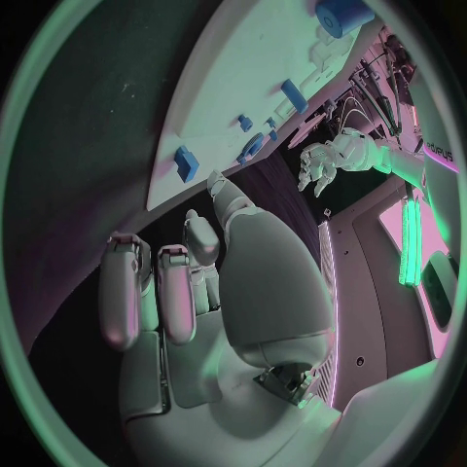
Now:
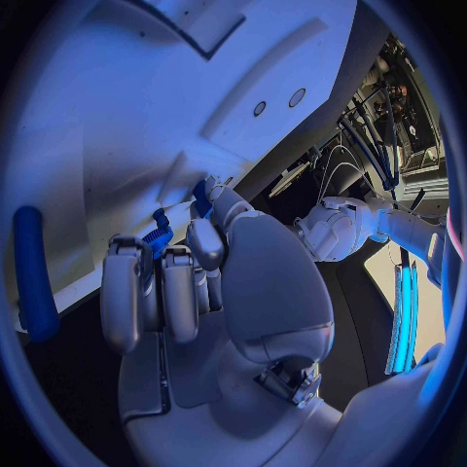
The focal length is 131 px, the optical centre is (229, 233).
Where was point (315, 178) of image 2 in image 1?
[331, 130]
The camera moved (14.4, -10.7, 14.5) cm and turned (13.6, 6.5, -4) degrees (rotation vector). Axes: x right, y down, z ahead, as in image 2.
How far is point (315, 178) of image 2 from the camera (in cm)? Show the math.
Match in image 1: (331, 130)
Lens distortion: too large to triangulate
Depth by eye ~ 198.2 cm
